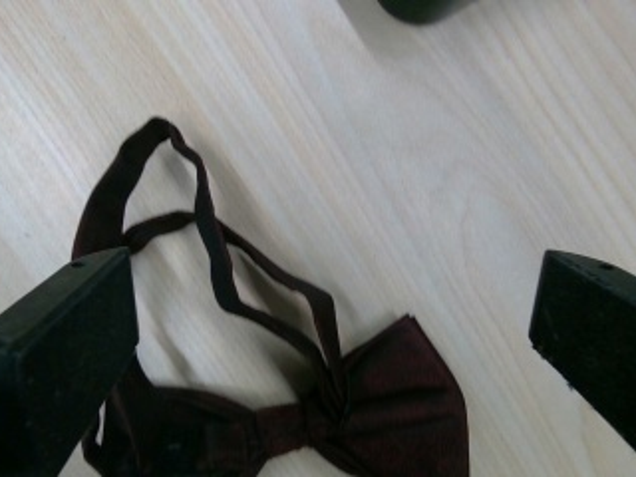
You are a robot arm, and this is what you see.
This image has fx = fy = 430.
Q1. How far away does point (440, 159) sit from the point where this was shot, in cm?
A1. The camera is 16.4cm from point (440, 159).

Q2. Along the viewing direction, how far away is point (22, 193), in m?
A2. Maybe 0.144m.

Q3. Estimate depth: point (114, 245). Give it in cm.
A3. Around 14.2cm.

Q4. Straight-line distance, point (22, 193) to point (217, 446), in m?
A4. Around 0.108m, point to point.

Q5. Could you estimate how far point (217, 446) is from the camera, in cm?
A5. Its depth is about 13.3cm.

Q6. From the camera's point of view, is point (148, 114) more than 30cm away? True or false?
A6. False

